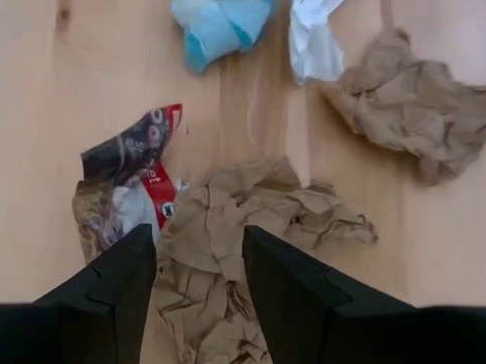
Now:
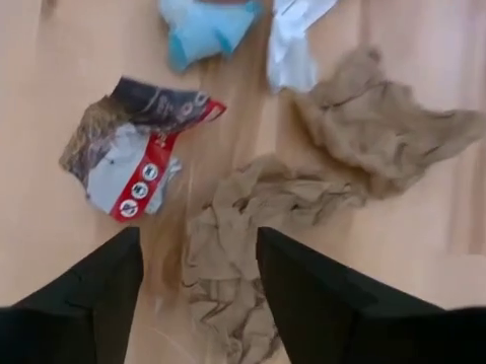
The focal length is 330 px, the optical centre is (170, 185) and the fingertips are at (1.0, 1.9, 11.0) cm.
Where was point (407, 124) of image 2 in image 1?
[449, 102]
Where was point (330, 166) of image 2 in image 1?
[371, 156]
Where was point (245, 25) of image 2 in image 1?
[262, 17]
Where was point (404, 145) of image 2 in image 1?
[451, 124]
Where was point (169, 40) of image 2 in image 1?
[186, 41]
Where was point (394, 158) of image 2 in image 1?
[442, 139]
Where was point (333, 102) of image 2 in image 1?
[364, 89]
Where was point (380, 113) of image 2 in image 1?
[418, 94]
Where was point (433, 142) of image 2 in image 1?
[484, 117]
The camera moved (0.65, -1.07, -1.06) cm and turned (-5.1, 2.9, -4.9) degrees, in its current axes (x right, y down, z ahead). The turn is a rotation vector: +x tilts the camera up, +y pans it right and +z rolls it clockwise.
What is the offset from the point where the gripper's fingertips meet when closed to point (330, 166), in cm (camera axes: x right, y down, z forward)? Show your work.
In image 1: (371, 156)
Lens distortion: small
Without the rotation = (371, 156) rotated by (5.1, -2.9, 4.9) degrees = (353, 144)
Shift in x = 353 - 330 = 23 px
Pixels from centre = 353 - 170 = 183 px
Depth = (focal length * move right - pixels from centre * move ahead) / shift = (330 * 0.65 - 183 * (-1.06)) / 23 = (214.5 - (-193.98)) / 23 = 408.48 / 23 = 17.8 cm
Right of the camera = (x - centre x) * depth / focal length = (330 - 170) * 17.8 / 330 = 8.6 cm
Down from the camera = (y - centre y) * depth / focal length = (166 - 185) * 17.8 / 330 = -1.0 cm
Offset = (right, down, depth) - fingertips = (8.6, -1.0, 17.8) - (1.0, 1.9, 11.0) = (7.6, -2.9, 6.8) cm
Between the fingers? no
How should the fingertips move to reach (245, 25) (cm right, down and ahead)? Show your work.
In image 1: (262, 17)
Lens distortion: small
Without the rotation = (262, 17) rotated by (5.1, -2.9, 4.9) degrees = (264, -11)
Shift in y = -11 - 25 = -36 px
Pixels from centre = -11 - 185 = -196 px
Depth = (focal length * move down - pixels from centre * move ahead) / shift = (330 * (-1.07) - (-196) * (-1.06)) / (-36) = (-353.1 - 207.76) / (-36) = -560.86 / (-36) = 15.6 cm
Right of the camera = (x - centre x) * depth / focal length = (245 - 170) * 15.6 / 330 = 3.5 cm
Down from the camera = (y - centre y) * depth / focal length = (25 - 185) * 15.6 / 330 = -7.6 cm
Offset = (right, down, depth) - fingertips = (3.5, -7.6, 15.6) - (1.0, 1.9, 11.0) = (2.5, -9.5, 4.6) cm
Between the fingers? no
